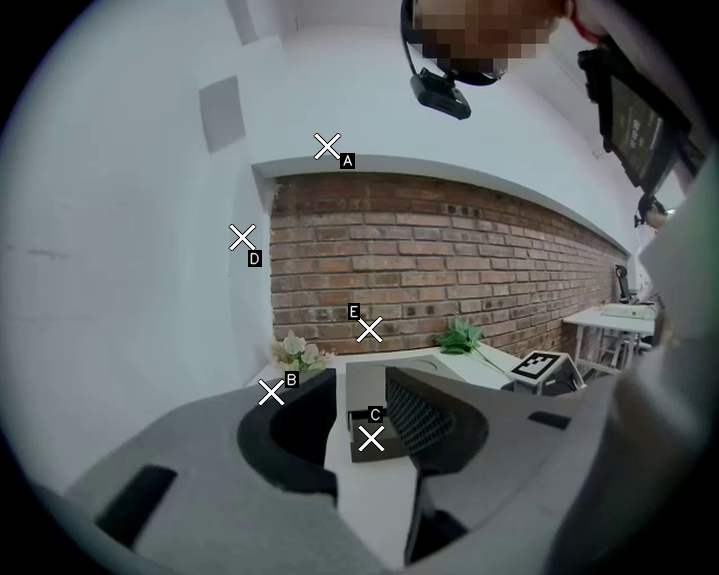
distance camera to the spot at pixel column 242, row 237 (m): 0.43
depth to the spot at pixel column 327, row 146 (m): 0.45
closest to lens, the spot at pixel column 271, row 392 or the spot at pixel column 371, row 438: spot at pixel column 271, row 392
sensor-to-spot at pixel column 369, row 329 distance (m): 0.60
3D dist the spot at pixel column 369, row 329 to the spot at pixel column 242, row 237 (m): 0.52
